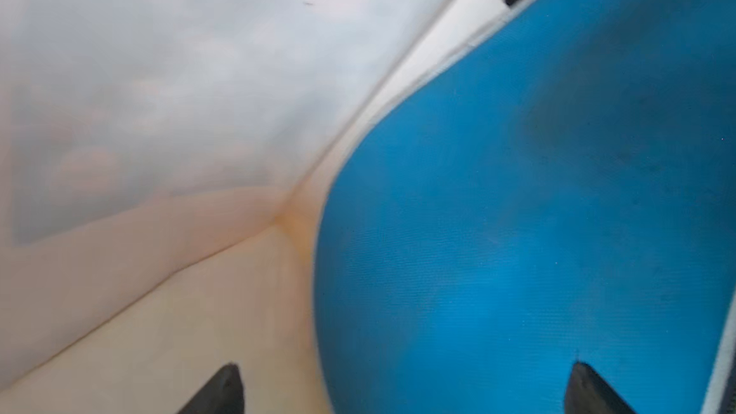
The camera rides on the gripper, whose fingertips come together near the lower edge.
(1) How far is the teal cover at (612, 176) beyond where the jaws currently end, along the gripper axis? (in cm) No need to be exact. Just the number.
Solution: 10
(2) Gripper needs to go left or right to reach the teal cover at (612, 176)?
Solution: right
